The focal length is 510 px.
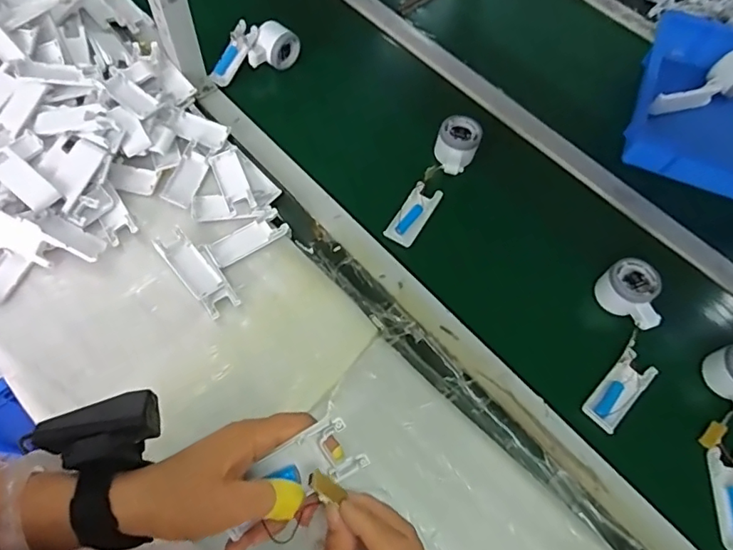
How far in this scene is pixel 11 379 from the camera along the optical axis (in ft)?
1.883

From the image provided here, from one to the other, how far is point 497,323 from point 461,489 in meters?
0.226

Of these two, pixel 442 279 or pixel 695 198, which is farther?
pixel 695 198

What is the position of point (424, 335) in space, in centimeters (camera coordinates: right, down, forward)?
(7.1, 7.5, 62.8)

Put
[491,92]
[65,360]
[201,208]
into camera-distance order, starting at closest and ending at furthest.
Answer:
[65,360]
[201,208]
[491,92]

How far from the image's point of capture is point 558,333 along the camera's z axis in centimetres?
68.7

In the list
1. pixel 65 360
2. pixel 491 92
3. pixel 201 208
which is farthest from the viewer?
pixel 491 92

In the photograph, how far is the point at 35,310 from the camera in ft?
1.917

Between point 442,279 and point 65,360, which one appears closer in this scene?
point 65,360

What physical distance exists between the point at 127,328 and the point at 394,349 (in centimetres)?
31.9

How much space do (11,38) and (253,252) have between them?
48.4 cm

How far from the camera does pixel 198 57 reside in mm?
716

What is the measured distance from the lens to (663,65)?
81.3 cm

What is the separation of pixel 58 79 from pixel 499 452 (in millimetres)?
758

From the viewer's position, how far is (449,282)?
27.02 inches

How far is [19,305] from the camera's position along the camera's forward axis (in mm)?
587

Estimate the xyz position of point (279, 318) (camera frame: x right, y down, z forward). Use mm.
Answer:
(-103, 52, 596)

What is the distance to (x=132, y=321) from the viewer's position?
588mm

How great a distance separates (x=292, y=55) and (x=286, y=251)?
36.7 cm

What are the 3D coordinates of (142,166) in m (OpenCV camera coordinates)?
(-0.314, -0.152, 0.695)

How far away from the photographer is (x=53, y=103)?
2.240 feet

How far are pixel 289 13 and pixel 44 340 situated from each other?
762 millimetres

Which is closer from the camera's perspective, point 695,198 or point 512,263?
point 512,263
